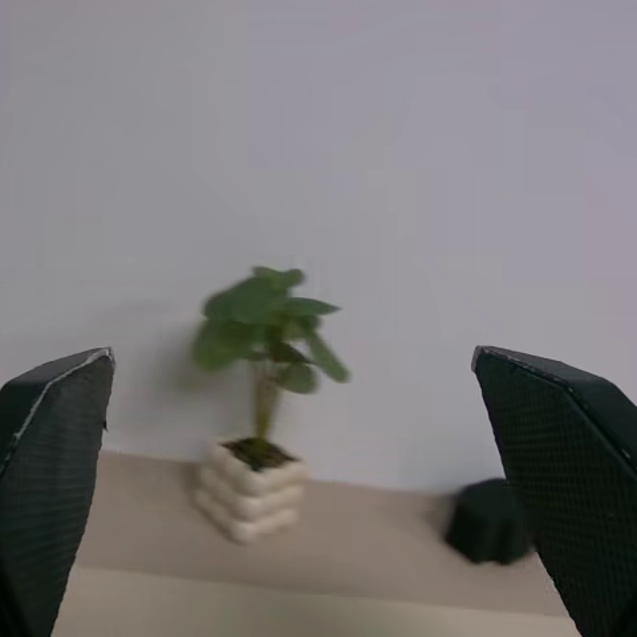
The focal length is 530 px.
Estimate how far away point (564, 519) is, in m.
0.074
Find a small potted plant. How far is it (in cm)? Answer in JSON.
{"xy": [263, 325], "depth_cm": 51.3}
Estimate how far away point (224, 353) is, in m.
0.502
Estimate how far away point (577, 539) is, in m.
0.071
